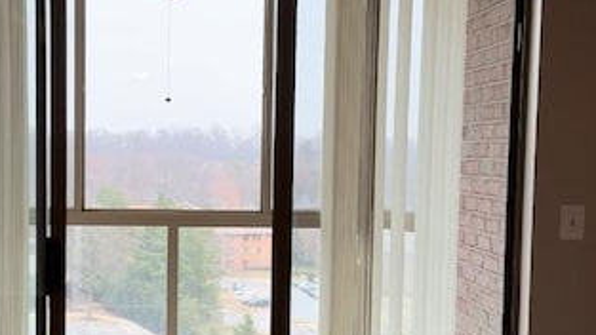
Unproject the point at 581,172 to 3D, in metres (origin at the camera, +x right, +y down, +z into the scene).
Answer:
(0.97, 0.02, 3.12)

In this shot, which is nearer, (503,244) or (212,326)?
(503,244)

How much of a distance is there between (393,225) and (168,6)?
2432mm

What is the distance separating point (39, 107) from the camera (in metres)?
2.99

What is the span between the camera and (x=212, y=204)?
217 inches

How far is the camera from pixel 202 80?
215 inches

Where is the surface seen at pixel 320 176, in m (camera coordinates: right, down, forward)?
(0.09, 0.03, 3.44)

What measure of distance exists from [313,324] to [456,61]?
118 cm

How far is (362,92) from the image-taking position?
3458 millimetres

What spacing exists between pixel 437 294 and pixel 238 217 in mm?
2130

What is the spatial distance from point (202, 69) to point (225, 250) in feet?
3.78

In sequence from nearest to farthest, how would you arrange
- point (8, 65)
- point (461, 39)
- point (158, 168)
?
1. point (8, 65)
2. point (461, 39)
3. point (158, 168)

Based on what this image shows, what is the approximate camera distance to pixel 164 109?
17.9 feet

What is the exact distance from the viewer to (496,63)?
11.0 feet

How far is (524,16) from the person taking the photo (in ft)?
10.5

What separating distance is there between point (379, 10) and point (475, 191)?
0.79m

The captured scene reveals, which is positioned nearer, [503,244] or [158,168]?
[503,244]

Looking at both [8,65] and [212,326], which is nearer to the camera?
[8,65]

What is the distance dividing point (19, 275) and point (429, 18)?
186 centimetres

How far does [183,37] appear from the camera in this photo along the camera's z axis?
17.8 feet

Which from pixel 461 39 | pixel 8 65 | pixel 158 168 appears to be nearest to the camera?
pixel 8 65

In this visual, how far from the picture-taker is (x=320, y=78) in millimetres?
3208

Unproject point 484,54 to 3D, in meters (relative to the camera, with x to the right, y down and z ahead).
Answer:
(0.70, -0.42, 3.44)
